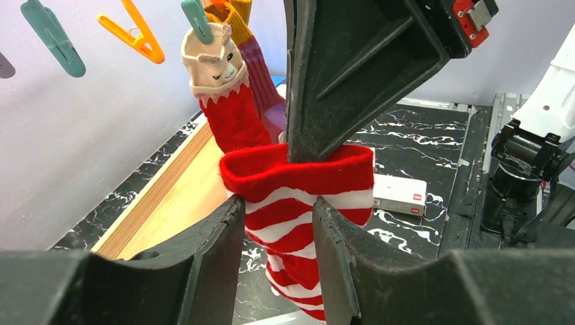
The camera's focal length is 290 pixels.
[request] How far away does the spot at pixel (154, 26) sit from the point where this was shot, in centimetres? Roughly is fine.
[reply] 73 cm.
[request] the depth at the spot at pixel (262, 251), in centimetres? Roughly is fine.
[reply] 52 cm.
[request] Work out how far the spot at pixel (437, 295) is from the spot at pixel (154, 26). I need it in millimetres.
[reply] 852 mm.
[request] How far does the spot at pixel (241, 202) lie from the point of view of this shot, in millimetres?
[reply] 134 mm.
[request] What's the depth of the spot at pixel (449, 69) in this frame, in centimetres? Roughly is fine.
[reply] 68 cm.
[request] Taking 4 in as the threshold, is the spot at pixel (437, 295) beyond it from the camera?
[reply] Nope.
